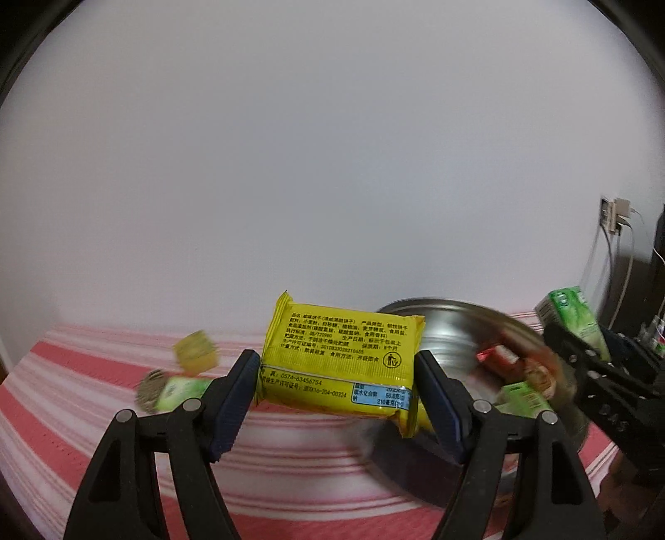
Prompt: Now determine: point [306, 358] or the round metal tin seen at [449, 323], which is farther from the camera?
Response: the round metal tin seen at [449, 323]

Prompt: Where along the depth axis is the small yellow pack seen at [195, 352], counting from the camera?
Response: 11.2 inches

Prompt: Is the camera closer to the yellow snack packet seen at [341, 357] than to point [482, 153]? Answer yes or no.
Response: yes

